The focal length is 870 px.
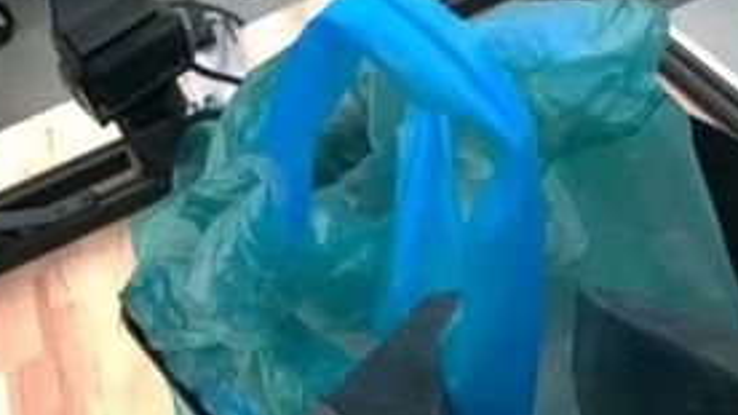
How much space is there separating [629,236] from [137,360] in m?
0.480

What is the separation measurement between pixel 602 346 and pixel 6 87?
7.952 ft

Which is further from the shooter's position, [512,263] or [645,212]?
[645,212]

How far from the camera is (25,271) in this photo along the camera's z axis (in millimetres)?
680

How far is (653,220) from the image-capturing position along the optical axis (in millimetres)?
171

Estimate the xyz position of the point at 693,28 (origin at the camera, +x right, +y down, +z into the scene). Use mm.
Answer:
(722, -398, 1849)

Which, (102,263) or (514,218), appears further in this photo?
(102,263)

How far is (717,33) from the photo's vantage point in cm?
181.9

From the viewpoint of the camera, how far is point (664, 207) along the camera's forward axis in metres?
0.171

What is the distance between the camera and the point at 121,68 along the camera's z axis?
23.69 inches

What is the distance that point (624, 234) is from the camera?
170mm

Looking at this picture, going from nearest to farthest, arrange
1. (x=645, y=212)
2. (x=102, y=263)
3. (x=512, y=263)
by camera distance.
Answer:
(x=512, y=263) → (x=645, y=212) → (x=102, y=263)

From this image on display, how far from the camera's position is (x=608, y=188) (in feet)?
0.553

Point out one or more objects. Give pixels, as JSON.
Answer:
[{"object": "blue handle", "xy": [445, 170]}]

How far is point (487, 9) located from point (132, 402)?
43.6 cm

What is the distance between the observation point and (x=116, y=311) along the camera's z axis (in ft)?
2.058

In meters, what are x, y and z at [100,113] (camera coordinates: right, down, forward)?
(-0.191, -0.068, 0.633)

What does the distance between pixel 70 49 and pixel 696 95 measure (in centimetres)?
44.3
